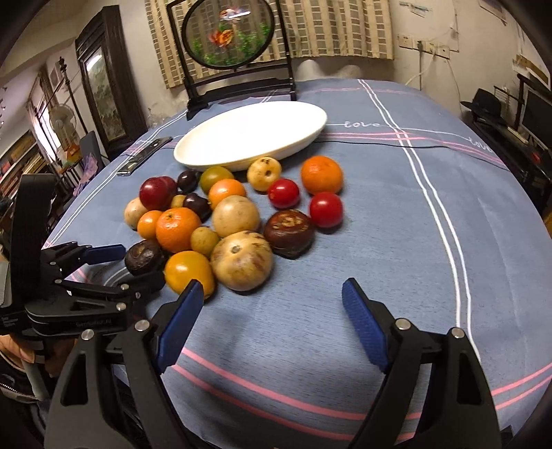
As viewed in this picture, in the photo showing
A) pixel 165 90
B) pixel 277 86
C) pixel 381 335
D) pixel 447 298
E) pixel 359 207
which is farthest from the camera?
pixel 165 90

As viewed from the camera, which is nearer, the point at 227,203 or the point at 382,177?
the point at 227,203

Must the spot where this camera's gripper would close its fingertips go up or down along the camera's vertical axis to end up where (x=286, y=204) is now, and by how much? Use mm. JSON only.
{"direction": "up", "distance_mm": 56}

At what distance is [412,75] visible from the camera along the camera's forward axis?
2.543ft

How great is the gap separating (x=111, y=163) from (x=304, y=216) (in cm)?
56.7

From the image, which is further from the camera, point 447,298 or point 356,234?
point 356,234

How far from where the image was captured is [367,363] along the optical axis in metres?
0.096

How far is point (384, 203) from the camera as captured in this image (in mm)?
189

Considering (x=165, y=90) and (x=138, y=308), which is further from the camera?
(x=165, y=90)

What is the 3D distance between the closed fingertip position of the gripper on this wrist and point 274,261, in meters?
0.039

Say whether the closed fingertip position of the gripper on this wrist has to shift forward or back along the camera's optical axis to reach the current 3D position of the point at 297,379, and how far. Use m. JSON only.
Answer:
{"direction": "back", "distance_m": 0.031}

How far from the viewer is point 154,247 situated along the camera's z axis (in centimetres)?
17.7

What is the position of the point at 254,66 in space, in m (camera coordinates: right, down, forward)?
(-0.107, -0.885, 0.938)

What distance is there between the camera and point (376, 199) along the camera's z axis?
19.5cm

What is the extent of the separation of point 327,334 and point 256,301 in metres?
0.055

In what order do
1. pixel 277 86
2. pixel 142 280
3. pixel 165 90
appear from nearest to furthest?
pixel 142 280 → pixel 277 86 → pixel 165 90

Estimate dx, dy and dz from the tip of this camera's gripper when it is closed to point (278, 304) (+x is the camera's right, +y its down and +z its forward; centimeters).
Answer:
(0.3, 1.8, 1.0)

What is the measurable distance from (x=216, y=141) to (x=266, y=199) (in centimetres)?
20.9

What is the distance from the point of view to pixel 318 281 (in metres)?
0.147

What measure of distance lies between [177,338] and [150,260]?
12.0cm

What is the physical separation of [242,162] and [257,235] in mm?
115

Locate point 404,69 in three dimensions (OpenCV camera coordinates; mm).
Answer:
(735, -874, 770)

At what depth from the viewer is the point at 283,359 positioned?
4.29 inches

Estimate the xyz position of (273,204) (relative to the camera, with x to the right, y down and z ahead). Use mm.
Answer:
(0, -20, 204)

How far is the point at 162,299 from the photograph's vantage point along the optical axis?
154mm

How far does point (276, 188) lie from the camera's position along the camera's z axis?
198 millimetres

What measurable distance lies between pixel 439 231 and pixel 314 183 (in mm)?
130
